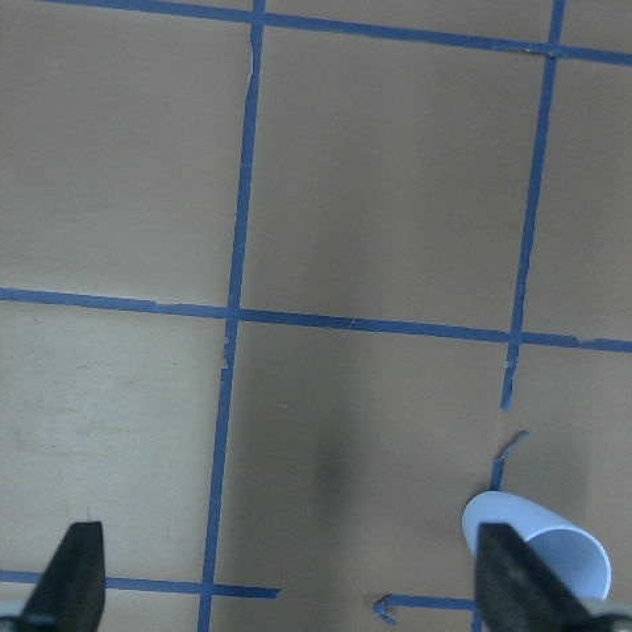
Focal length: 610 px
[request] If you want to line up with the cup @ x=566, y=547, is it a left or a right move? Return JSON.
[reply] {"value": "right"}
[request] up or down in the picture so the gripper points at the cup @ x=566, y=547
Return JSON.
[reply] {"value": "down"}
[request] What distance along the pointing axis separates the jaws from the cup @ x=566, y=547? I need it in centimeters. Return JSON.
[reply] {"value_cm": 29.2}
